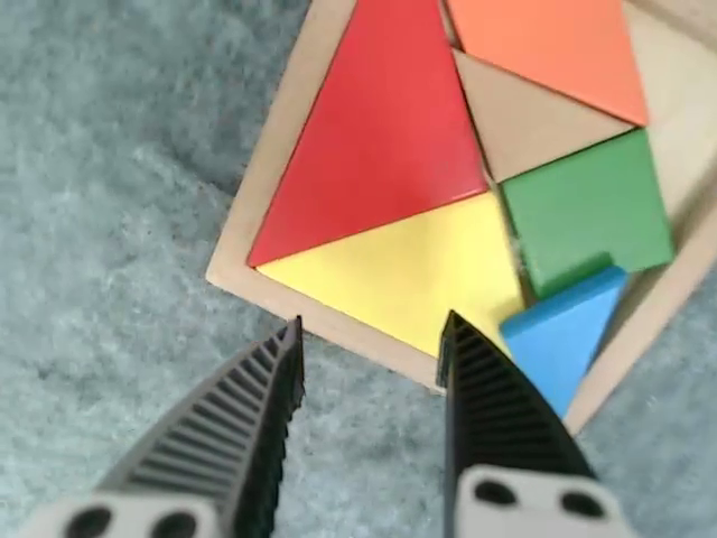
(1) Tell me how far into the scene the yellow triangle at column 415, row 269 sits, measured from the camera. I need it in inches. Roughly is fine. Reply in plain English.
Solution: Along the camera's viewing axis, the yellow triangle at column 415, row 269 is 5 in out.
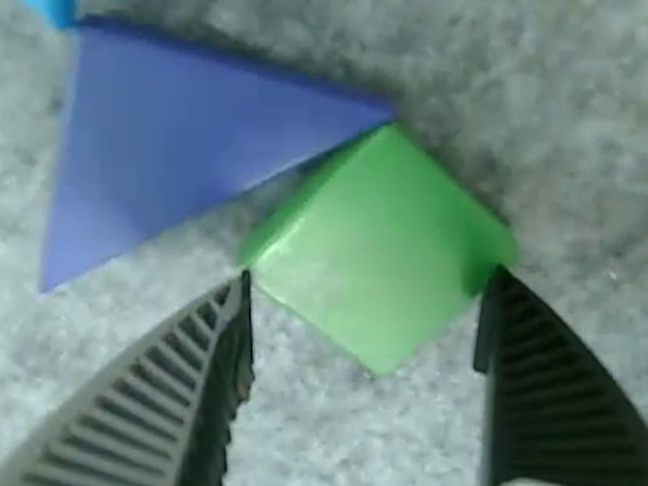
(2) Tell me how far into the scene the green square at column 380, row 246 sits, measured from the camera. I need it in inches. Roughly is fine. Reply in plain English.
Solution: Along the camera's viewing axis, the green square at column 380, row 246 is 5 in out.
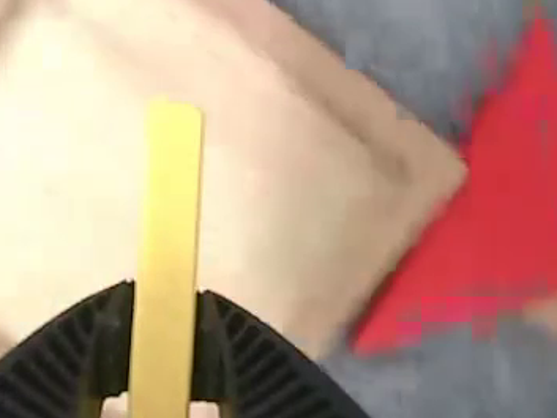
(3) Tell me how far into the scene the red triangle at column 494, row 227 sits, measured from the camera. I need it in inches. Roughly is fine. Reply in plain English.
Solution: Along the camera's viewing axis, the red triangle at column 494, row 227 is 8 in out.
